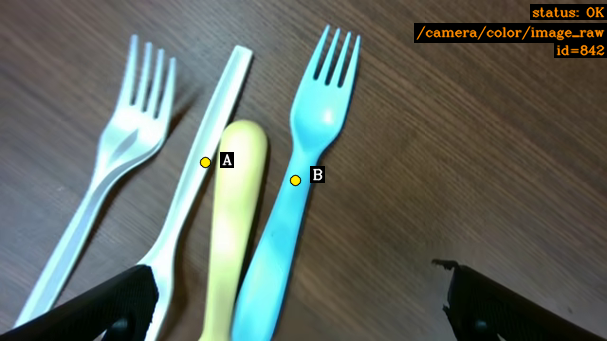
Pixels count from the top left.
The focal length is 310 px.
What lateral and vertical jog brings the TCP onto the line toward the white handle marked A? 4.7 centimeters to the left / 1.1 centimeters up
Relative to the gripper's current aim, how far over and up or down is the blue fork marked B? 0.3 centimeters to the left / 0.5 centimeters up
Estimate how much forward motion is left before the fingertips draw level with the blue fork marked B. About 5.7 centimeters
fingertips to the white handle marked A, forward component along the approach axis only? About 6.4 centimeters
